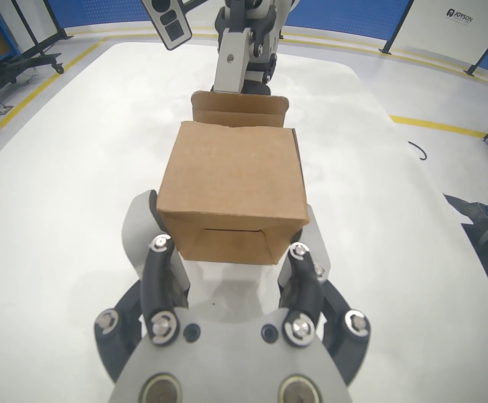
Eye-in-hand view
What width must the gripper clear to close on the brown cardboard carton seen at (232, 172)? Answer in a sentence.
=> The width across the brown cardboard carton seen at (232, 172) works out to 7.9 centimeters.
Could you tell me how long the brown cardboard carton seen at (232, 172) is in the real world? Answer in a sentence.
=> The true length of the brown cardboard carton seen at (232, 172), not its pixel size, is 12.3 centimeters.
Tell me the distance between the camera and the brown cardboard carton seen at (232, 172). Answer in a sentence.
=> The brown cardboard carton seen at (232, 172) appears at a camera distance of 10.6 centimeters.
